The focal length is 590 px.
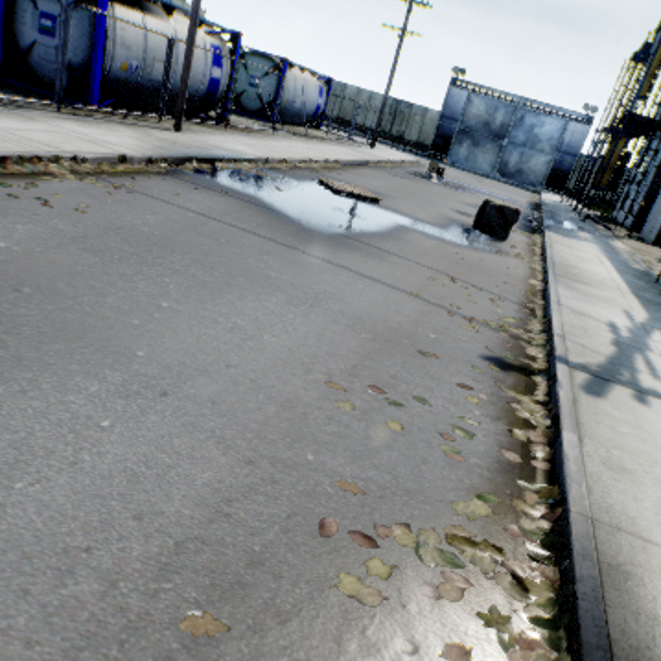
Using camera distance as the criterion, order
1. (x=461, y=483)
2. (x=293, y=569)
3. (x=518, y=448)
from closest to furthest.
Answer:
1. (x=293, y=569)
2. (x=461, y=483)
3. (x=518, y=448)

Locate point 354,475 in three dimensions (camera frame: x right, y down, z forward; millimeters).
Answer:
(154, 904, 3599)

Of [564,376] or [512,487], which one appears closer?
[512,487]

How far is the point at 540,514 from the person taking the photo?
12.0 feet

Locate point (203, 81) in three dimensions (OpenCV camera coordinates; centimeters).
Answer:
(-400, -786, 1929)

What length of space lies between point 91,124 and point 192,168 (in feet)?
8.35

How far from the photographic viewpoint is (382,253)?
9788mm

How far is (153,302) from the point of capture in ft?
17.4

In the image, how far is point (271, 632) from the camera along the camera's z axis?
240 centimetres

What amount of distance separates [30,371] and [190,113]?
18798mm

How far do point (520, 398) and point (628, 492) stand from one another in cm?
163

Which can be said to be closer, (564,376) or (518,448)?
(518,448)

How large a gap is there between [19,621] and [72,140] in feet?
32.6

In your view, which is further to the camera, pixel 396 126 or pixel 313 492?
pixel 396 126

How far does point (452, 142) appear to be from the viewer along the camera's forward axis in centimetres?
4917

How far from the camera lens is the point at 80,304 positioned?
4.88 meters

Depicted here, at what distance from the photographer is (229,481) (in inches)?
128

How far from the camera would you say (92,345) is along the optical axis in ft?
14.1

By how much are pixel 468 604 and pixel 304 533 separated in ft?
2.91

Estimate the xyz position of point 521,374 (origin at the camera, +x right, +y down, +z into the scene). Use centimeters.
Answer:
(202, 47, 610)

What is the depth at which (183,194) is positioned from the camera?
987cm

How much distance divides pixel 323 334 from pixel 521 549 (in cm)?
291

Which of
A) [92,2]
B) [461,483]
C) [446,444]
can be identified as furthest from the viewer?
[92,2]
